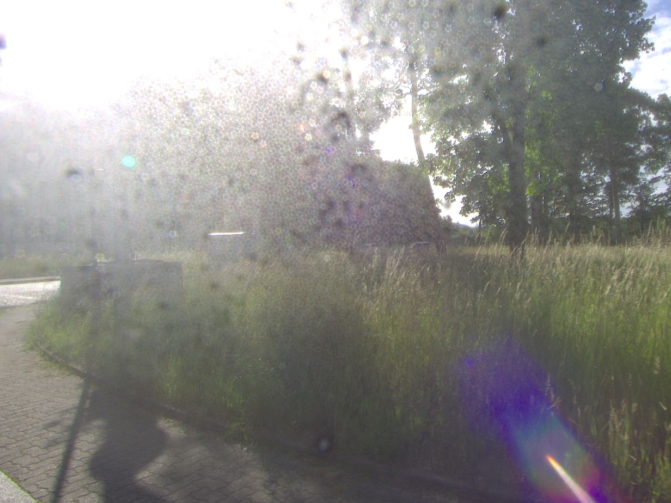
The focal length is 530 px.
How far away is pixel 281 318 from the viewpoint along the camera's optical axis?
5010mm

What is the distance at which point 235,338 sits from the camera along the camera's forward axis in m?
5.32

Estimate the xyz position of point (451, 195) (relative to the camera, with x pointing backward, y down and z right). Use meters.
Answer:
(-18.30, -1.87, 4.08)

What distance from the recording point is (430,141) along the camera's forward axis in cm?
2317

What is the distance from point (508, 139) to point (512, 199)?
2.06 m

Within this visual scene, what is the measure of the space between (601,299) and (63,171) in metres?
57.6

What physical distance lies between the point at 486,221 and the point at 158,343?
54.0 feet

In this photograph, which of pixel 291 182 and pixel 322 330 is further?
pixel 291 182

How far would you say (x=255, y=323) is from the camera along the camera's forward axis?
19.2ft

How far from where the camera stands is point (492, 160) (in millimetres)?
18748

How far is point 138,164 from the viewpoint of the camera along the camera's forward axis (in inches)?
390

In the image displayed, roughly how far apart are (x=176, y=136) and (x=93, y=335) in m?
19.0

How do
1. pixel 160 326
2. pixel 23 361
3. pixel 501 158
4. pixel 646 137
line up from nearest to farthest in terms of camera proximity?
pixel 160 326 < pixel 23 361 < pixel 501 158 < pixel 646 137

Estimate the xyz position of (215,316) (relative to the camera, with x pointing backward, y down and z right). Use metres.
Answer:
(-6.32, 0.71, -1.34)

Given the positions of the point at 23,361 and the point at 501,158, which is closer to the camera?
the point at 23,361

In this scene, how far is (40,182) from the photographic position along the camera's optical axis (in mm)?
57047

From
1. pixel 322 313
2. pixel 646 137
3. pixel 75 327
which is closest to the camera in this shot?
pixel 322 313

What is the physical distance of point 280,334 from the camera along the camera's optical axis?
4.86 m

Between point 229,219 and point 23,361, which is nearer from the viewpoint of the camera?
point 23,361

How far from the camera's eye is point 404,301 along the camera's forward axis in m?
4.61

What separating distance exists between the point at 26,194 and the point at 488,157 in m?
55.1

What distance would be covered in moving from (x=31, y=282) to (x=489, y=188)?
1897 cm

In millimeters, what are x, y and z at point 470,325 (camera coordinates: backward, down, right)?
(-4737, 646, 1225)
